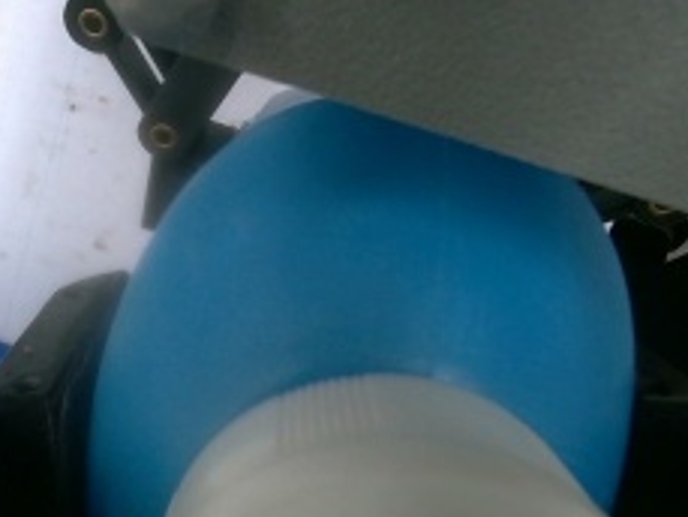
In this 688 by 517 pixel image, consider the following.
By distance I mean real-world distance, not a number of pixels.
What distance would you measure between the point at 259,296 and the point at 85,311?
0.116 feet

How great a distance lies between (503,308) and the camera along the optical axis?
71 mm

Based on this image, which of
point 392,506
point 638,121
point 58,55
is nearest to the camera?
point 392,506

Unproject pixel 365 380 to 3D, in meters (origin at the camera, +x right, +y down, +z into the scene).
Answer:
(0.002, 0.012, 0.064)

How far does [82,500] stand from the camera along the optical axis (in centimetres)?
7.7

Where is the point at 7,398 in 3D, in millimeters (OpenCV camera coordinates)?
(-38, 16, 69)

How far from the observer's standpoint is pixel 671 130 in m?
0.070

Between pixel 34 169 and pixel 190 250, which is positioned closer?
pixel 190 250

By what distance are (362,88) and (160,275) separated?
0.102 feet

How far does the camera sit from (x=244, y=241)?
0.071m

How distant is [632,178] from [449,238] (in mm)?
20

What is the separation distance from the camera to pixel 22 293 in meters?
0.355

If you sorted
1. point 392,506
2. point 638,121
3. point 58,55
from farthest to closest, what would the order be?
point 58,55, point 638,121, point 392,506

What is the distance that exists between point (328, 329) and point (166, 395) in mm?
20

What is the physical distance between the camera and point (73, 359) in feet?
0.257

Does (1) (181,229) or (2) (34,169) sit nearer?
(1) (181,229)

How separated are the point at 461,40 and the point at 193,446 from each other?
0.049m

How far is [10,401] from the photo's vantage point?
69 millimetres

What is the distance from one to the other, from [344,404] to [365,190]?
0.92 inches

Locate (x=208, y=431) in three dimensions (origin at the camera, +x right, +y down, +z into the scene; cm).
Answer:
(-1.4, 1.8, 6.7)

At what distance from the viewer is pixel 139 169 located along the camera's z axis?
0.346 meters

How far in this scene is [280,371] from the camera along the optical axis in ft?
0.217

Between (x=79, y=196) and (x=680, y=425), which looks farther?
(x=79, y=196)
